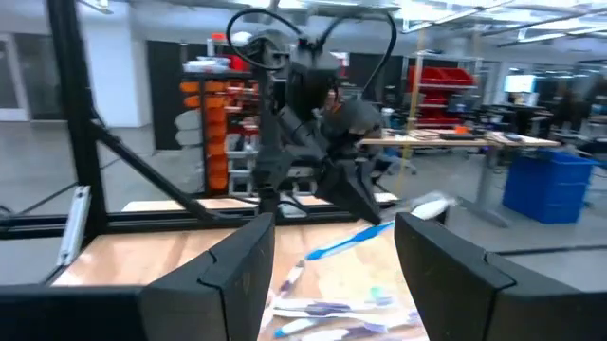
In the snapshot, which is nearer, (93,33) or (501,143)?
(501,143)

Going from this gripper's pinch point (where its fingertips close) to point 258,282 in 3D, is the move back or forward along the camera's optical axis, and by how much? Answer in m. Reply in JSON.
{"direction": "back", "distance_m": 0.026}

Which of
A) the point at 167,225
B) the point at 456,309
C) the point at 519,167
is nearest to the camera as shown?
the point at 456,309

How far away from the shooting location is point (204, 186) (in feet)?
8.772

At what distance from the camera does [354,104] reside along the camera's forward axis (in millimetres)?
358

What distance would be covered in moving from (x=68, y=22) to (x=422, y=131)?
271.5 centimetres

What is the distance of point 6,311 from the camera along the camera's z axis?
0.035 meters

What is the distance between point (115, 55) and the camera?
4527 millimetres

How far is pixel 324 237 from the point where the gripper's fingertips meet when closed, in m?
0.562

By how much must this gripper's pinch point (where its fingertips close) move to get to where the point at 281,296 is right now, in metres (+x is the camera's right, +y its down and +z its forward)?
(-0.047, 0.172, 0.357)

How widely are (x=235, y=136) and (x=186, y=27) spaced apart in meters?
3.040

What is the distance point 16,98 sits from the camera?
4.442 meters

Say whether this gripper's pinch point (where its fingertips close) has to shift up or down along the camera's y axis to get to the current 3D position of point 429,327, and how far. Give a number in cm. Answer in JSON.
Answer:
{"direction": "down", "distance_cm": 2.4}

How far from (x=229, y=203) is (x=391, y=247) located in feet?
1.346

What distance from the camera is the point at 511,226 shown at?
9.042 feet

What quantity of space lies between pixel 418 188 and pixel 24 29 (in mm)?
5706

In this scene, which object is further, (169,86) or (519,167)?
(169,86)

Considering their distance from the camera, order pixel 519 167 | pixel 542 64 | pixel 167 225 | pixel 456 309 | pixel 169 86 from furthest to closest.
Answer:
pixel 542 64, pixel 169 86, pixel 519 167, pixel 167 225, pixel 456 309

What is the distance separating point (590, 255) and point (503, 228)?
584 millimetres

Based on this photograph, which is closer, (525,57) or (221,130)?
(221,130)

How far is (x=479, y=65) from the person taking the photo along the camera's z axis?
516.2cm

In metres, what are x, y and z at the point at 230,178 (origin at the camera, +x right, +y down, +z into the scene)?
(-0.575, 0.054, 2.374)

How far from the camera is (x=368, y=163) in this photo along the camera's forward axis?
0.387 metres

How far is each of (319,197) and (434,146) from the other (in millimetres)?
2318

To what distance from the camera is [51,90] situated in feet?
14.963

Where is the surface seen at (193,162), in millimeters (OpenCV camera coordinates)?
(-1009, -82, 2750)

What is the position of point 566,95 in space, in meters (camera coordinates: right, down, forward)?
(3.797, -1.110, 4.395)
